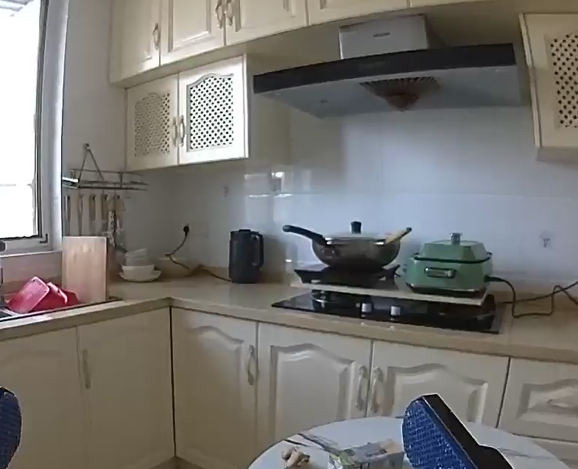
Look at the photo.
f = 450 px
> Need the closer of the spot at (249, 217) and the spot at (291, 11) to the camera.
Of the spot at (291, 11) and the spot at (249, 217), the one nearer the lens is the spot at (291, 11).
> Is the spot at (530, 11) farther from the camera than the spot at (80, 420)?
No.
> Camera distance of the spot at (314, 225)? A rough figure will do.
From where the picture was taken, the spot at (314, 225) is about 7 feet away.
> Camera distance of the spot at (490, 365)? A rough figure will do.
The spot at (490, 365) is at a depth of 4 feet.
> 3.1 feet: is the spot at (62, 157) farther than that from the camera?
Yes.
